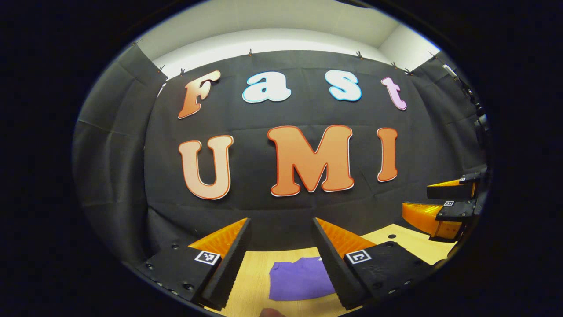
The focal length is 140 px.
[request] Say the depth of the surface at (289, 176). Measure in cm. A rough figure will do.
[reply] 39cm
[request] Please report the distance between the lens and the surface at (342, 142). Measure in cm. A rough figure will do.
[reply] 39cm
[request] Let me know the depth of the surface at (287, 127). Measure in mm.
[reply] 392mm
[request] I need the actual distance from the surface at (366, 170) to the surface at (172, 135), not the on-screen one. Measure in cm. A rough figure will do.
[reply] 71cm
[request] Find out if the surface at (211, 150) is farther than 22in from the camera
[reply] No
